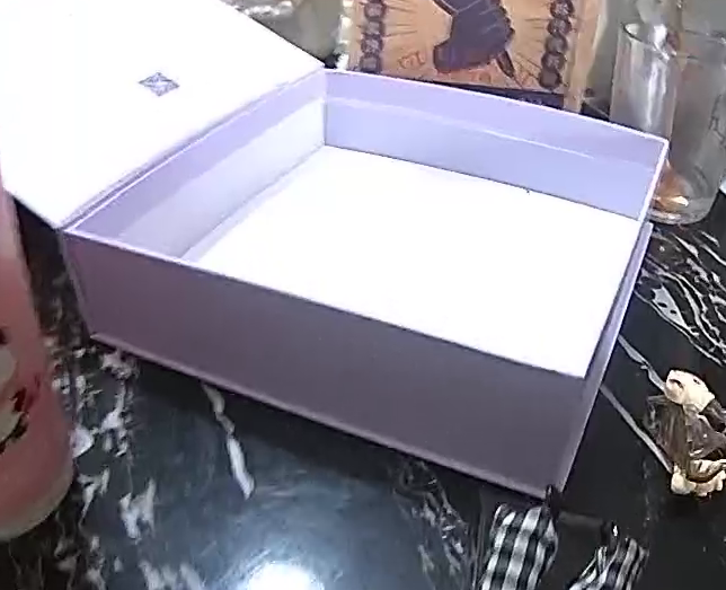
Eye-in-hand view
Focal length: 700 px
estimated 3D distance, the spot at x=655, y=411 to the spot at x=121, y=164 (centimeters)	26.4
the spot at x=655, y=411 depth (centimeters)	26.3
the spot at x=462, y=15 depth value (centimeters)	40.5
the spot at x=681, y=249 to the spot at x=723, y=554 straight line (centimeters)	20.6
proximity winner the spot at x=681, y=249 vs the spot at x=723, y=554	spot at x=723, y=554
camera depth of the spot at x=711, y=77 (centimeters)	32.3
